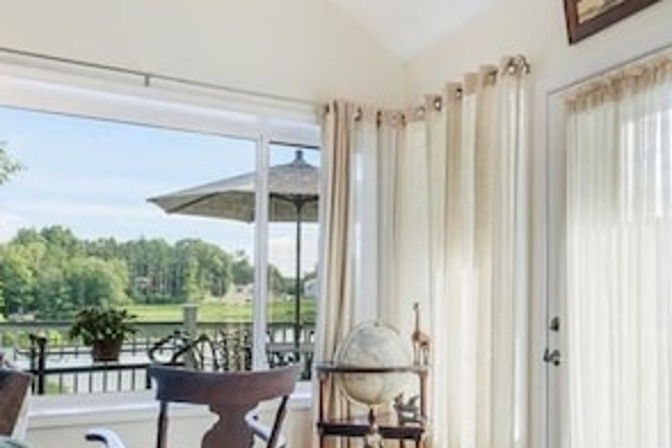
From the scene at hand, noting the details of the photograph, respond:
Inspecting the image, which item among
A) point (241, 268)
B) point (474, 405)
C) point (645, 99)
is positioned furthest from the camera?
point (241, 268)

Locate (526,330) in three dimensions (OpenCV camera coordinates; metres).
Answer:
(0.87, 0.48, 3.04)

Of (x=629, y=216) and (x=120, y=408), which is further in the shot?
(x=120, y=408)

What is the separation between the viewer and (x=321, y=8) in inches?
164

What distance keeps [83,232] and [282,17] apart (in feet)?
5.14

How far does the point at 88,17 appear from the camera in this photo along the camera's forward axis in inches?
145

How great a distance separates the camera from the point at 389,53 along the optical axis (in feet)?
14.0

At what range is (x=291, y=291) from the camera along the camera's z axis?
412 cm

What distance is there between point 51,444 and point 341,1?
2.77 m

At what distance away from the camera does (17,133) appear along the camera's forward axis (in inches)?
146

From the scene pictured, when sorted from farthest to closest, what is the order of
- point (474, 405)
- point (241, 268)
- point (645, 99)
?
1. point (241, 268)
2. point (474, 405)
3. point (645, 99)

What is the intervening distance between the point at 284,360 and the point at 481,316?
1347mm

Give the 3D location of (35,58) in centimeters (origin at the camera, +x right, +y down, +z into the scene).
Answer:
(-135, -74, 357)

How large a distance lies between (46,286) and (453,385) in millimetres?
2073

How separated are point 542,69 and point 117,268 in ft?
7.68

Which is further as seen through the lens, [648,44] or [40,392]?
[40,392]

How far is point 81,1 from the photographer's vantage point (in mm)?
3685

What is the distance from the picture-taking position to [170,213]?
13.0 ft

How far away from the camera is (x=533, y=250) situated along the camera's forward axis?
3069 mm

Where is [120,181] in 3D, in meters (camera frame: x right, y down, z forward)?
(-1.09, -0.20, 3.87)

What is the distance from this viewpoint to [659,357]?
232 centimetres

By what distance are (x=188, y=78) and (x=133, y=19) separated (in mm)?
361
